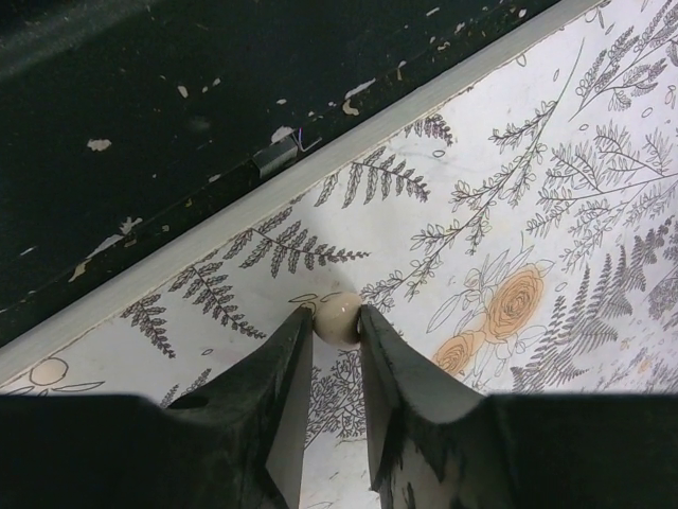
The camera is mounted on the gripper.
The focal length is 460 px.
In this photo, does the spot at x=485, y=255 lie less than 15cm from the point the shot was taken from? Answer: Nope
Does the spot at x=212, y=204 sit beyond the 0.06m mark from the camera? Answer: Yep
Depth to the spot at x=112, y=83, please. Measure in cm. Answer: 9.5
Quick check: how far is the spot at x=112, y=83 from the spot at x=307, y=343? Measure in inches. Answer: 3.1
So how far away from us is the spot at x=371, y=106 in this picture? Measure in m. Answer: 0.139
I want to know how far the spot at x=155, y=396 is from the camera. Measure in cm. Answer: 13.3
